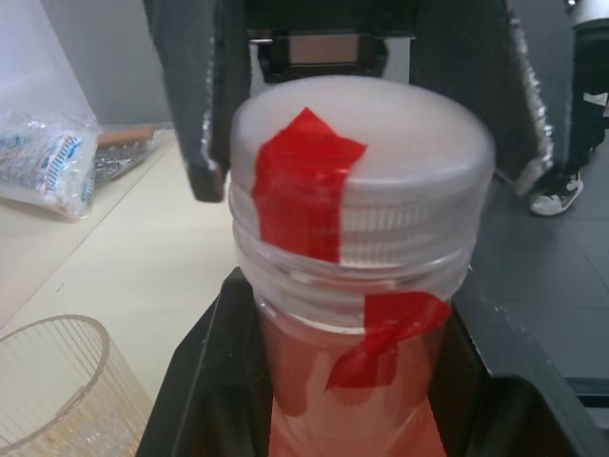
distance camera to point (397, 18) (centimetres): 8.8
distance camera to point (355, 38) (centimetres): 9.6
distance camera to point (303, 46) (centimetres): 10.0
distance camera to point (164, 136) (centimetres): 63.9
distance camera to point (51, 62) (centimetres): 78.2
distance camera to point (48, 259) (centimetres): 38.8
